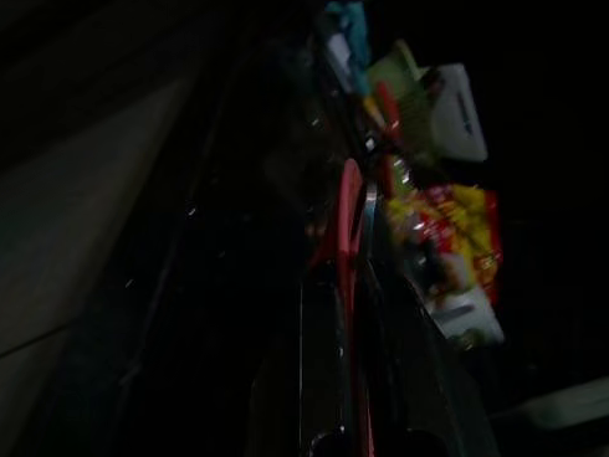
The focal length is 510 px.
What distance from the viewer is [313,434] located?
0.07 metres

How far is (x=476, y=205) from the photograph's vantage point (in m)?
0.70

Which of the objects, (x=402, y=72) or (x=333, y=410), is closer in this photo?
(x=333, y=410)

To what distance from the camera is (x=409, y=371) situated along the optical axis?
0.234 feet

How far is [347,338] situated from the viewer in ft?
0.27

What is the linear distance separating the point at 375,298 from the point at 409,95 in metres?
0.92

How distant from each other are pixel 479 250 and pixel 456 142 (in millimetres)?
309

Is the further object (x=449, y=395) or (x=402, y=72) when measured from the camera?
(x=402, y=72)

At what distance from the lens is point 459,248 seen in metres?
0.69

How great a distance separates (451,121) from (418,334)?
91.9cm

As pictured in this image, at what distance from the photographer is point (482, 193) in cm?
72.0

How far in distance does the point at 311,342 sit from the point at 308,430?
1.5 centimetres

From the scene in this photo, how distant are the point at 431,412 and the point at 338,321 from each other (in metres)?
0.02

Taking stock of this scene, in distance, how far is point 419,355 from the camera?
0.07 meters

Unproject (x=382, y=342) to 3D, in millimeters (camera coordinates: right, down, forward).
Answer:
(12, 17, 77)

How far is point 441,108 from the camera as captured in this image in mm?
931

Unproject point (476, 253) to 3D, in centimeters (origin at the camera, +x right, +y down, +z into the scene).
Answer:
(24.3, 3.4, 71.1)

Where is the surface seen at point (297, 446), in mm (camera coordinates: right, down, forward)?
(-1, 27, 65)

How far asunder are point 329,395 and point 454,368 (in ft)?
0.06

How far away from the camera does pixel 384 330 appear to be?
0.08 metres
